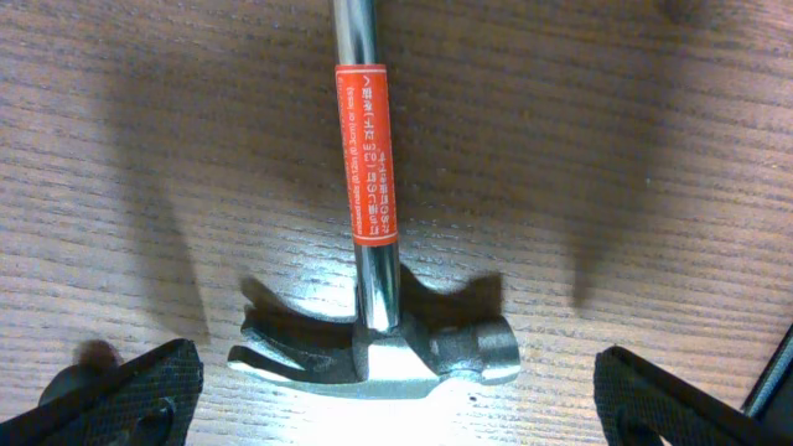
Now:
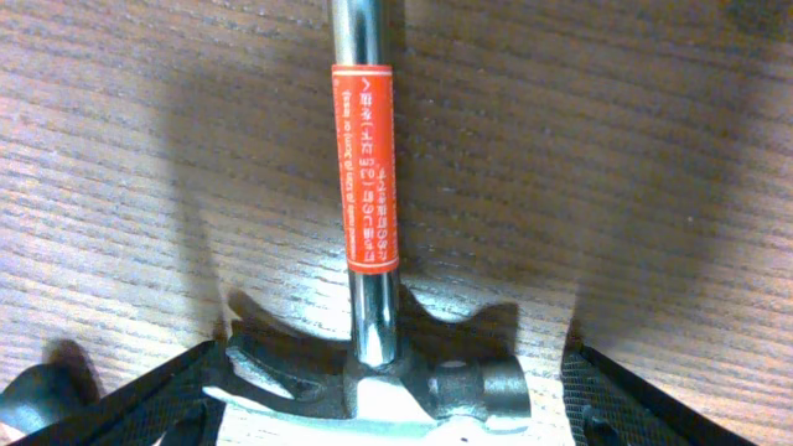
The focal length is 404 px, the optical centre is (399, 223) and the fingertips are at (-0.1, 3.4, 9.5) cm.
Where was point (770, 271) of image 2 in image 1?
[715, 221]
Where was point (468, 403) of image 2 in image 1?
[466, 358]
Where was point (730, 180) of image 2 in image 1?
[676, 145]
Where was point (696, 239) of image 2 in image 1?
[655, 198]
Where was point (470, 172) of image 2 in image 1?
[463, 154]
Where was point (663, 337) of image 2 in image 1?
[636, 286]
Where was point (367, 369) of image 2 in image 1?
[376, 333]
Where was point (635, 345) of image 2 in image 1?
[613, 295]
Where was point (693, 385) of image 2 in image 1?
[664, 327]
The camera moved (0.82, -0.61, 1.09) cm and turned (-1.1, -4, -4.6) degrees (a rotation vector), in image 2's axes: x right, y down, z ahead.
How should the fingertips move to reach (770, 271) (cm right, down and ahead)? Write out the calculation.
Match in image 1: (715, 221)
Lens distortion: small
Corrected for the turn = (715, 221) rotated by (1.1, 4, 4.6) degrees = (762, 241)
Parallax in y = 241 − 271 = -30 px
Pixels from centre = 241 − 223 = 18 px
Depth = (focal length × move down − pixels from centre × move ahead) ÷ parallax = (404 × (-0.61) − 18 × 1.09) ÷ (-30) = (-246.44 − 19.62) ÷ (-30) = -266.06 ÷ (-30) = 8.9 cm
Right of the camera ≈ 8.3 cm
Down from the camera ≈ 1.1 cm
From the fingertips = (right, down, depth) − fingertips = (8.3, 1.1, 8.9) − (-0.1, 3.4, 9.5) = (8.4, -2.3, -0.6) cm
Between the fingers? no
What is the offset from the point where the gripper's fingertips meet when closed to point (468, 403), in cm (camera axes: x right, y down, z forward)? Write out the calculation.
Match in image 1: (466, 358)
Lens distortion: small
Corrected for the turn = (466, 358) rotated by (1.1, 4, 4.6) degrees = (484, 357)
Parallax in y = 357 − 403 = -46 px
Pixels from centre = 357 − 223 = 134 px
Depth = (focal length × move down − pixels from centre × move ahead) ÷ parallax = (404 × (-0.61) − 134 × 1.09) ÷ (-46) = (-246.44 − 146.06) ÷ (-46) = -392.5 ÷ (-46) = 8.5 cm
Right of the camera = (x − centre x) × depth ÷ focal length = (468 − 399) × 8.5 ÷ 404 = 1.5 cm
Down from the camera = (y − centre y) × depth ÷ focal length = (403 − 223) × 8.5 ÷ 404 = 3.8 cm
From the fingertips = (right, down, depth) − fingertips = (1.5, 3.8, 8.5) − (-0.1, 3.4, 9.5) = (1.6, 0.4, -1.0) cm
Between the fingers? yes
